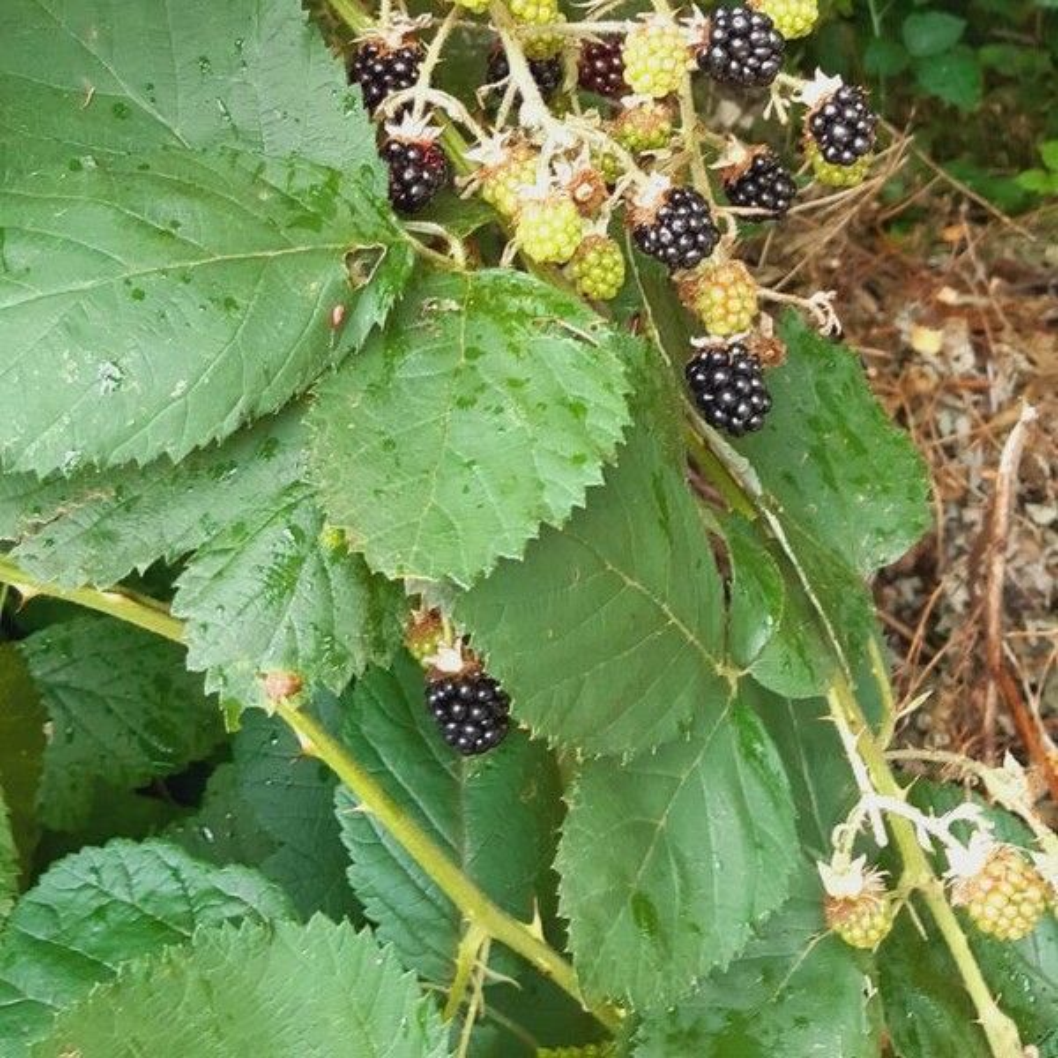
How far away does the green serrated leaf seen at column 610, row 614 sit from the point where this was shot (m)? Roughly 0.428 m from the viewpoint.
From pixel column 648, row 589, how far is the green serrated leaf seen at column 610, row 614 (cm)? Approximately 1.0 cm.
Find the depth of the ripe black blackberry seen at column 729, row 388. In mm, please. Roughly 457 mm from the viewpoint.
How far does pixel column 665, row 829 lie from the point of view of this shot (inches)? Pixel column 665, row 829 sits about 17.7 in away.
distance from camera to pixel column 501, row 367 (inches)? Pixel column 501, row 367 sits about 16.4 in away.
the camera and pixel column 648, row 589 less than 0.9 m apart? Yes
